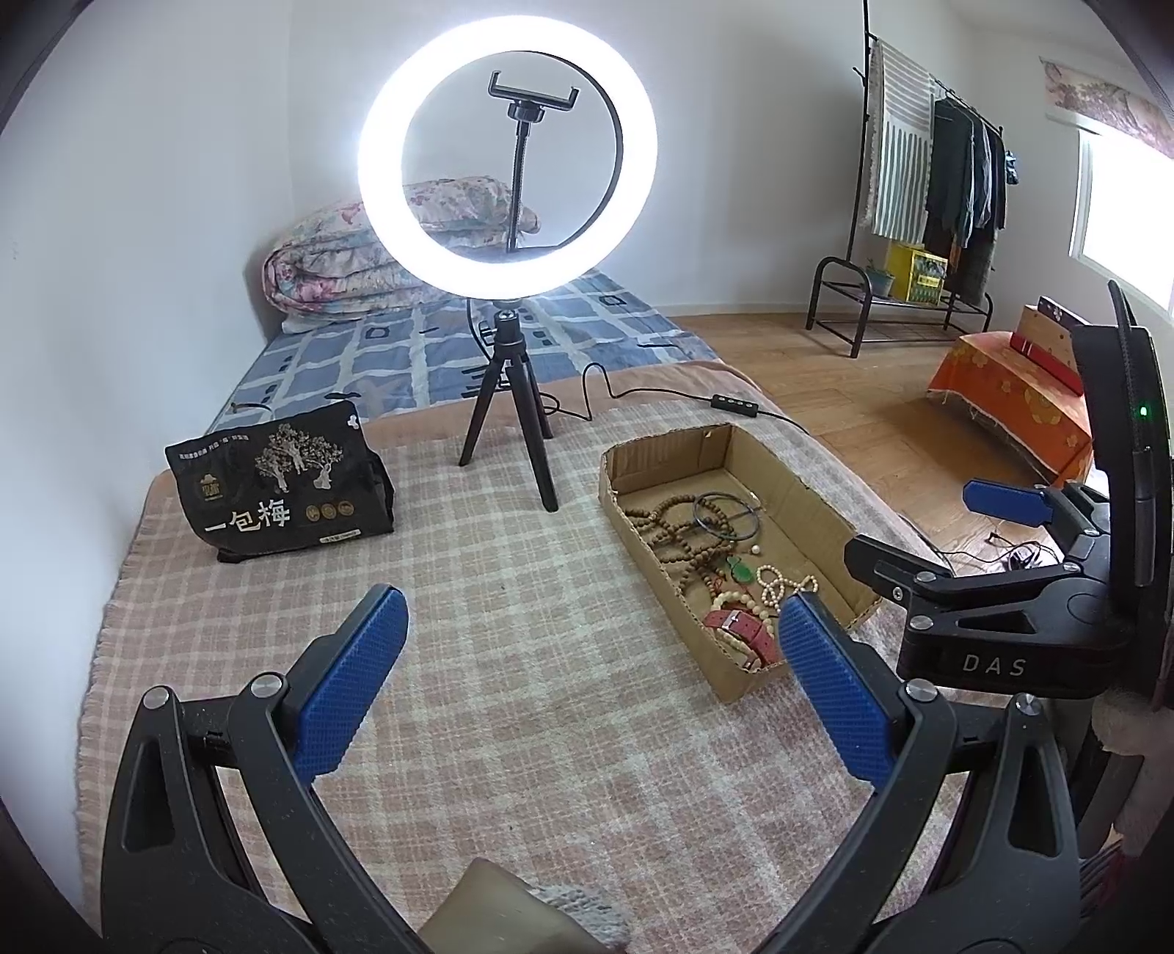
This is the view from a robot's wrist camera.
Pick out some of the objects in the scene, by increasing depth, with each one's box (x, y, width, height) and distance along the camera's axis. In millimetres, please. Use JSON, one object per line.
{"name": "red strap watch", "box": [703, 609, 79, 57], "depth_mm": 282}
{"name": "ring light", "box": [358, 16, 299, 284], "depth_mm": 285}
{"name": "black snack bag", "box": [166, 401, 228, 161], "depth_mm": 381}
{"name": "brown bead necklace", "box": [624, 494, 113, 104], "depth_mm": 394}
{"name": "cardboard box", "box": [599, 424, 280, 278], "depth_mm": 410}
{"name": "yellow box", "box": [886, 242, 63, 63], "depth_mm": 1612}

